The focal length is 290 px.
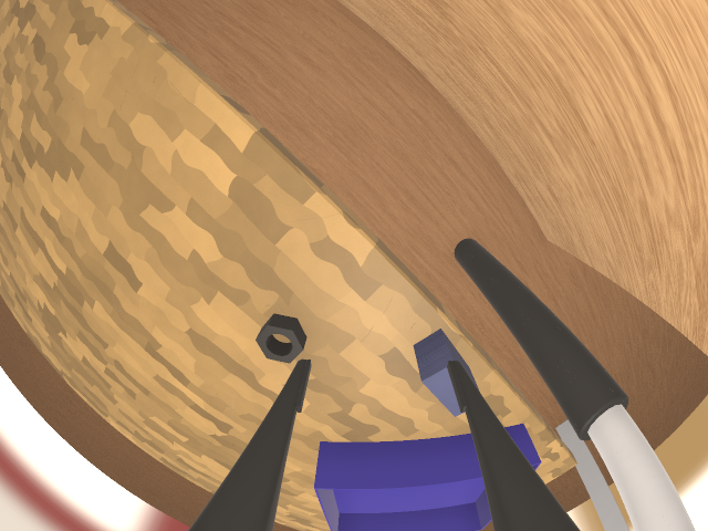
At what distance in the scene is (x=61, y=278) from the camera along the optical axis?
0.214 metres

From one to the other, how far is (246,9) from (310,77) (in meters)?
0.340

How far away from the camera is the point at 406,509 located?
1.151ft

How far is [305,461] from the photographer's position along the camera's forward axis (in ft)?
0.971

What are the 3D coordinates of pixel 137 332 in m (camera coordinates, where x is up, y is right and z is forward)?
(-0.067, -0.217, 0.232)

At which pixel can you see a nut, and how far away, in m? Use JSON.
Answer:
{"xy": [278, 346], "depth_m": 0.218}

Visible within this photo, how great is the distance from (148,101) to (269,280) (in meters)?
0.168

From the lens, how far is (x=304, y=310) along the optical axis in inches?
8.38

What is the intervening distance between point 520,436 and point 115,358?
473 millimetres

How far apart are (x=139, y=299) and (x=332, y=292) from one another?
18.1 cm

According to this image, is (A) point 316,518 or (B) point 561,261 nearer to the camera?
(A) point 316,518

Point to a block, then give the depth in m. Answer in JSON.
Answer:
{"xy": [435, 367], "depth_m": 0.186}

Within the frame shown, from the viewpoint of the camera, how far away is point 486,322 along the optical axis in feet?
3.212

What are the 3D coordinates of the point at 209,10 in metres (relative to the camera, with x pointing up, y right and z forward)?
(0.814, -0.461, 0.597)

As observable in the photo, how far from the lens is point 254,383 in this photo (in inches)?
9.65

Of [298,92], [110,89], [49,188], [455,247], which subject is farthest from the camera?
[455,247]

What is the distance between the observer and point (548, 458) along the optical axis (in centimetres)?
30.8

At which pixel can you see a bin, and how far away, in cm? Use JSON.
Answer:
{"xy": [403, 472], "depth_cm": 23.4}

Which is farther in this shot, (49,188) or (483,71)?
(483,71)

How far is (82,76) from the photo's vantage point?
138mm
